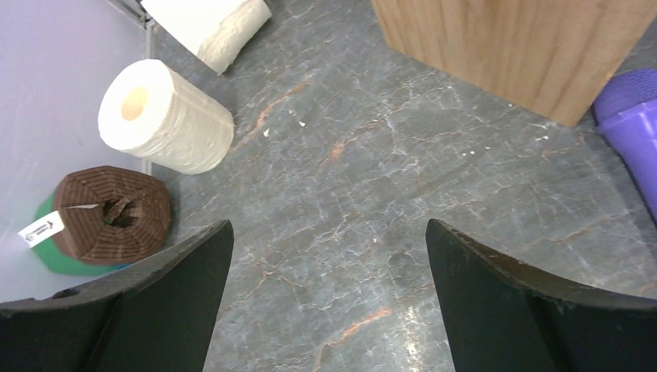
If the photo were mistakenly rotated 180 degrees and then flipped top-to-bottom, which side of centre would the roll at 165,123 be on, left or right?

right

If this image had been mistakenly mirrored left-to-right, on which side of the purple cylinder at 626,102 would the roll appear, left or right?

right

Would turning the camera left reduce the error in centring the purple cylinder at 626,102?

no

